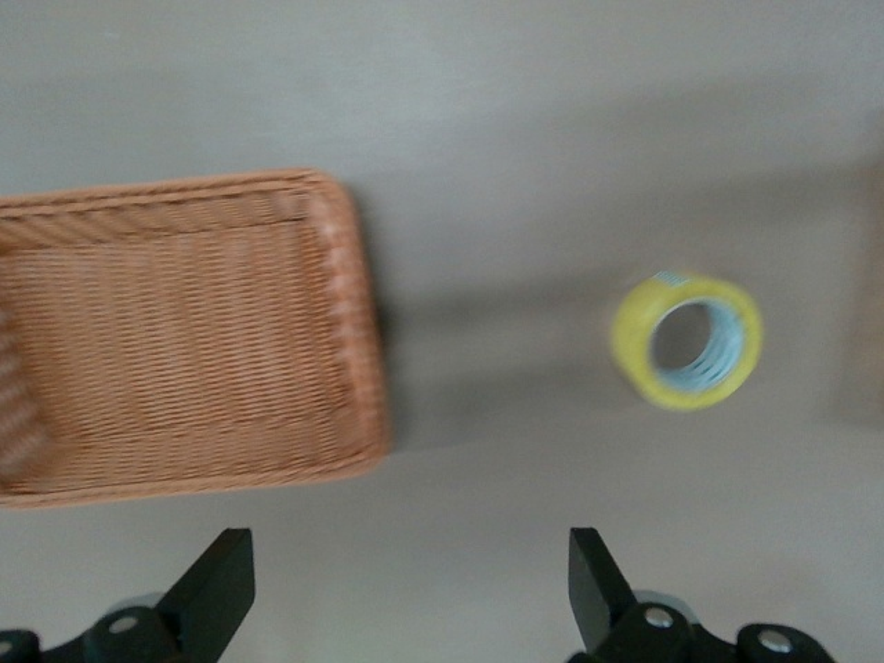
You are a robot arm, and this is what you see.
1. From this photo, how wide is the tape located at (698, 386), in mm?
119 millimetres
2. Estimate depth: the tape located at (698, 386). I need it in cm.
44.9 centimetres
